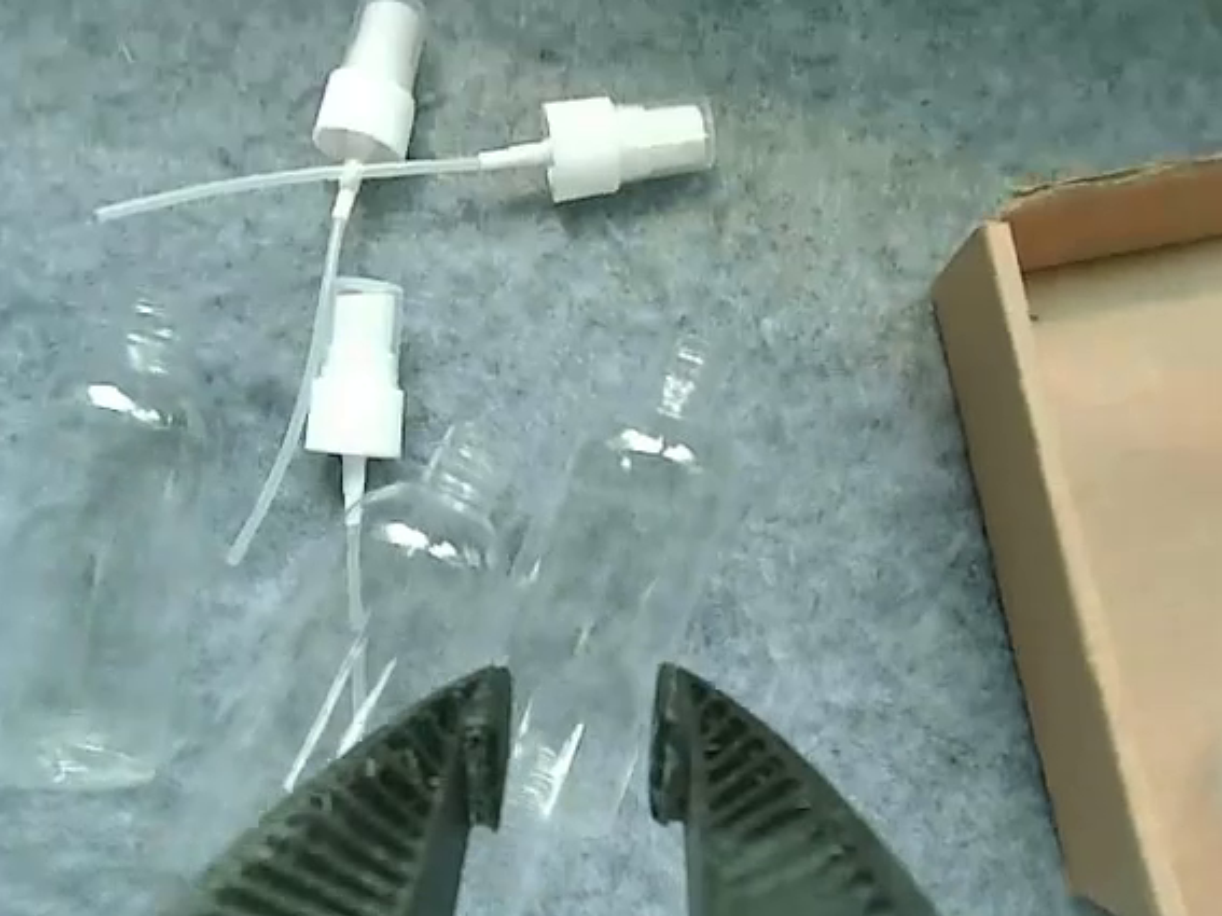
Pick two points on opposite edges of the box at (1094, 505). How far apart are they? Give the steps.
True size ≈ 15.8 cm
Edge pixels: (1094, 177), (1094, 904)
Apparent size = 904 − 177 = 727 px
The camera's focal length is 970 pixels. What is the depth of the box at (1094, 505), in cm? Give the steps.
Depth = focal length × true size ÷ apparent size = 970 × 15.8 ÷ 727 = 21.1 cm
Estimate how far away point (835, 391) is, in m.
0.245
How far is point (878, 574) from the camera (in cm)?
24.0
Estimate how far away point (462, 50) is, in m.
0.257
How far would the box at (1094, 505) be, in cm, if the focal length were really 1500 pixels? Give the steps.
Depth = focal length × true size ÷ apparent size = 1500 × 15.8 ÷ 727 = 32.6 cm
